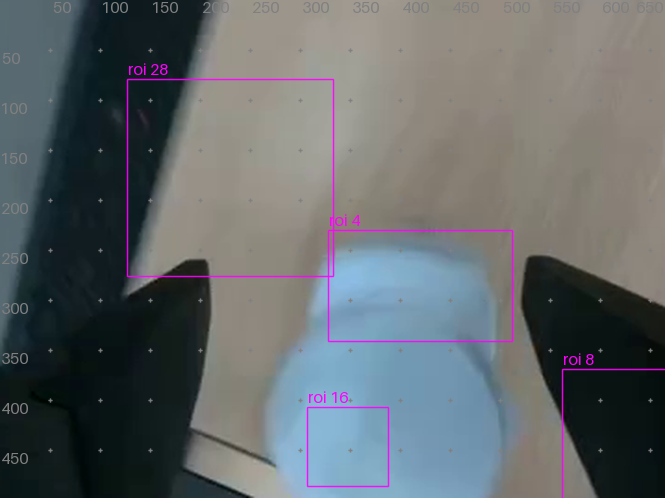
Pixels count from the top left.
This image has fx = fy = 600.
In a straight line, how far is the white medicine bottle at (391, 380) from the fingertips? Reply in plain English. The fingertips are 1.8 cm from the white medicine bottle at (391, 380).
